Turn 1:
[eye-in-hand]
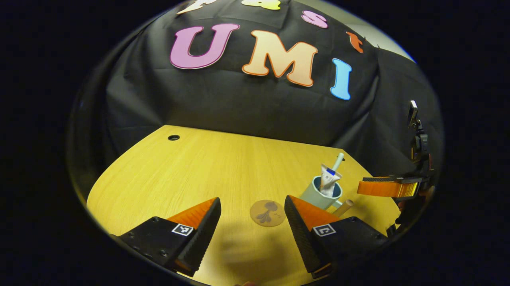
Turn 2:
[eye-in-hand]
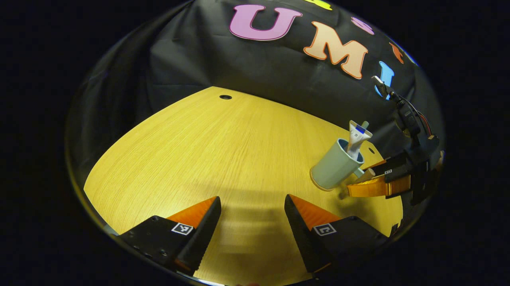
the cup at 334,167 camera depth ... 8.9 inches
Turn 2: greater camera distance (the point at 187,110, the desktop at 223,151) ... the point at 187,110
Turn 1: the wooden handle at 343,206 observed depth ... 7.4 inches
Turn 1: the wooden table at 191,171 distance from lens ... 13.2 inches
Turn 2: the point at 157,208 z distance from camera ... 5.3 inches
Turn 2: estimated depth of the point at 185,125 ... 12.2 inches
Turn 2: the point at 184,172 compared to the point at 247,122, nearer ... the point at 184,172
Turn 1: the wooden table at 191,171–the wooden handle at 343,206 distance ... 15.8 inches
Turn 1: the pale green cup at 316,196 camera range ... 8.7 inches
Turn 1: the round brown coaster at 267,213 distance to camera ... 10.3 inches
